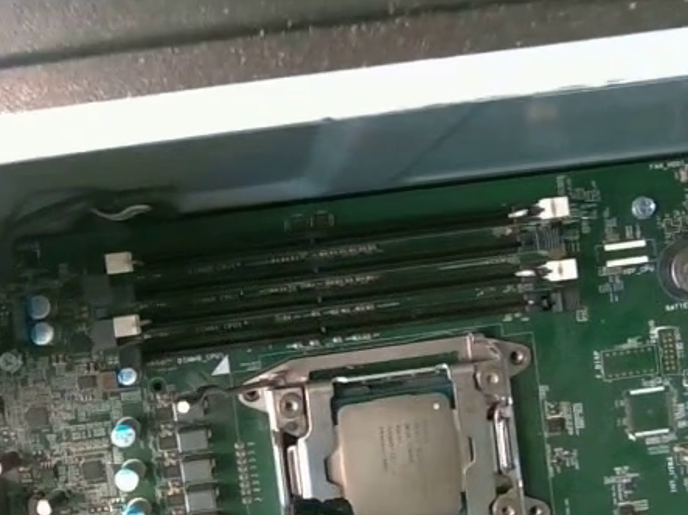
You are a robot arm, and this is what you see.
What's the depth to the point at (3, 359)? about 19.9 cm
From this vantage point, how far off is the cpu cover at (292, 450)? about 20.6 cm
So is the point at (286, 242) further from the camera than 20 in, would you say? no
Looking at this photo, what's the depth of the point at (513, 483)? about 21.4 cm
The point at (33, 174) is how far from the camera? about 13.4 cm
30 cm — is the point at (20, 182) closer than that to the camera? yes
